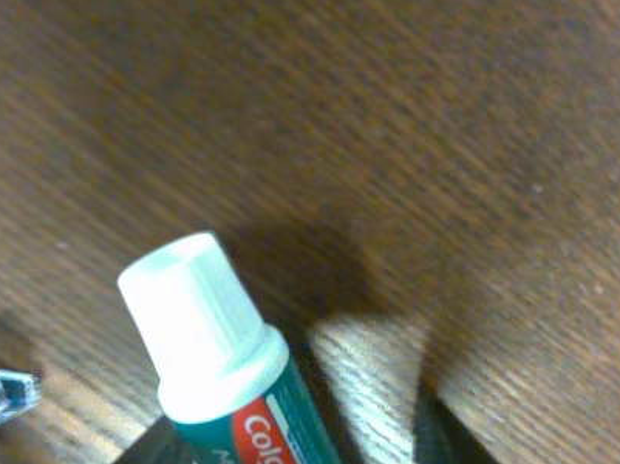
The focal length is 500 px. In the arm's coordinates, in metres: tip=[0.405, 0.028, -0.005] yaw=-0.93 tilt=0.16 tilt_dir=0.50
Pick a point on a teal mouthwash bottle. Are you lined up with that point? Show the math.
Teal mouthwash bottle: at (235, 402)
Spot straight below the gripper: (283, 432)
Offset right in the picture ≈ -0.007 m
Offset up in the picture ≈ 0.017 m
Picture right, in the arm's axes = (cos(yaw), sin(yaw)) = (cos(-0.93), sin(-0.93)) = (0.598, -0.802)
Picture up, in the arm's axes = (-sin(yaw), cos(yaw)) = (0.802, 0.598)
Move = offset right * picture right + offset up * picture up = -0.007 * (0.598, -0.802) + 0.017 * (0.802, 0.598) = (0.009, 0.016) m
Target = tip + move = (0.405, 0.028) + (0.009, 0.016) = (0.414, 0.044) m
Length of the move = sqrt(0.009^2 + 0.016^2) = 0.018 m
Lined up (within 0.02 m)? 0.018 < 0.02, so yes
